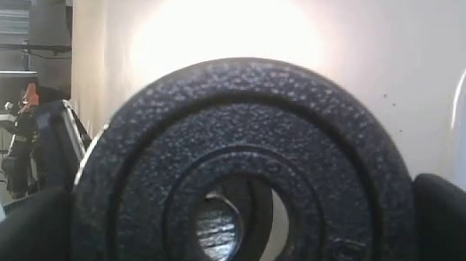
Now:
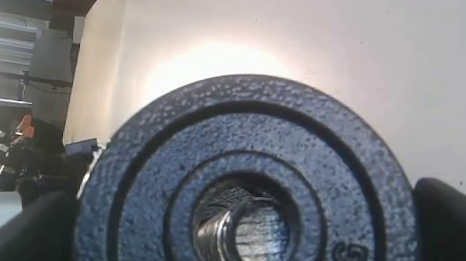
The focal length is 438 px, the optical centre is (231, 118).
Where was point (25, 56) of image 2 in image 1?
[23, 25]
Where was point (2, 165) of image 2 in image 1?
[13, 134]
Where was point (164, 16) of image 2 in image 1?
out of view
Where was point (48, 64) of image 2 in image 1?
[45, 31]
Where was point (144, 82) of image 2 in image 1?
[130, 38]
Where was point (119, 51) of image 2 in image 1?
[106, 10]
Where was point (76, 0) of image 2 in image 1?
out of view
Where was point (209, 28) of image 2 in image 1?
out of view
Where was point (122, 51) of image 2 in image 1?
[108, 9]
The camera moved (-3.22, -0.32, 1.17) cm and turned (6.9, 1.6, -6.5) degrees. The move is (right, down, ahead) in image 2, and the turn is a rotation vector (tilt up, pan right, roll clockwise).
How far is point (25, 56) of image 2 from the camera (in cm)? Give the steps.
In image 1: (23, 25)
Lens distortion: small
Without the rotation = (23, 25) rotated by (-6.9, -1.6, 6.5) degrees = (21, 55)
Disparity in x = 21 − 25 = -4 px, too small to triangulate
Depth ≈ 449.3 cm
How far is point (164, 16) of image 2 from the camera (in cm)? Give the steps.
In image 1: out of view, so can't triangulate
Depth ≈ 68.8 cm
